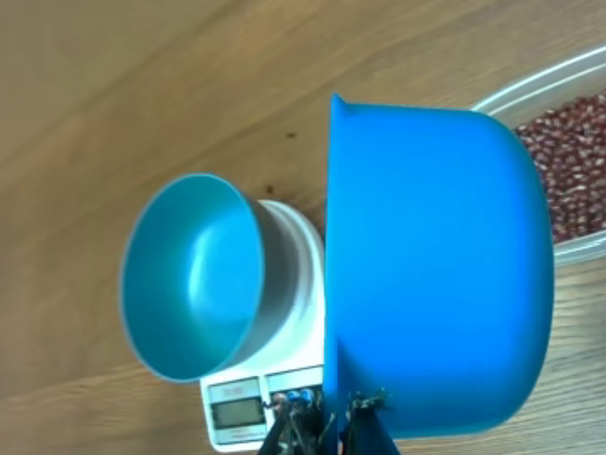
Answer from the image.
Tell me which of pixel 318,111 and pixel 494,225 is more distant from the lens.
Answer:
pixel 318,111
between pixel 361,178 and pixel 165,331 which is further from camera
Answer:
pixel 165,331
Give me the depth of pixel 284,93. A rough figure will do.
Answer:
56 centimetres
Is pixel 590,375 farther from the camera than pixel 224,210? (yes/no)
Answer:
no
